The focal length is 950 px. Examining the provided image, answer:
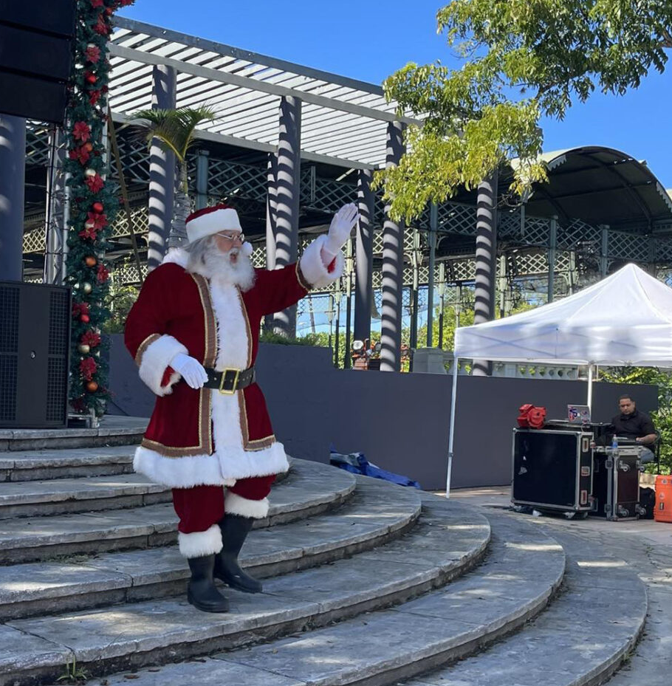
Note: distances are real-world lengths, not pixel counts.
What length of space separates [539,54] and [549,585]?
6493 millimetres

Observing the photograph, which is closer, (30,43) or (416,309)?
(30,43)

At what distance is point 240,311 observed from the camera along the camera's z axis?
14.8 ft

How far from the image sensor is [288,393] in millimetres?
11282

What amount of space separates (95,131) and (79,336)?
5.29ft

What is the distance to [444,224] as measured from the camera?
24763 millimetres

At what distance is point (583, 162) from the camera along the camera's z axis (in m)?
24.7

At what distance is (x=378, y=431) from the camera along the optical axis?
12.4 m

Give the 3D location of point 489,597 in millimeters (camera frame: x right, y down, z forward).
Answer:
(853, 1411, 5264)

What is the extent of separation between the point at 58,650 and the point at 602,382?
1387cm

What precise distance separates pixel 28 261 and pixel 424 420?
21953 mm

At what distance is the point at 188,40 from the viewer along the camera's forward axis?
1394 cm

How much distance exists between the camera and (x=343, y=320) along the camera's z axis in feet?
84.3

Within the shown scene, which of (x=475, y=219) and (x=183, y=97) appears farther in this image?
(x=475, y=219)

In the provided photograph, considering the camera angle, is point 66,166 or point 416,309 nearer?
point 66,166

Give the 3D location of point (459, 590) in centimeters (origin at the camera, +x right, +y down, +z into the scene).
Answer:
(71, 141, 542)

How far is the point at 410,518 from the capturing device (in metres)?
6.70

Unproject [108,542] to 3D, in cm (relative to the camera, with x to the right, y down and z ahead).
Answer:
(-115, 101, 479)

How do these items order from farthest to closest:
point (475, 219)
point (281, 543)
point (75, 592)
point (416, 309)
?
1. point (475, 219)
2. point (416, 309)
3. point (281, 543)
4. point (75, 592)

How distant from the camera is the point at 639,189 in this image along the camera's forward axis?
2611 centimetres

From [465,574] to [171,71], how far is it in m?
10.7

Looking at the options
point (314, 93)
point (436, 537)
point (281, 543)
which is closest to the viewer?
point (281, 543)

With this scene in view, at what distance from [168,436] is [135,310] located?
0.59 meters
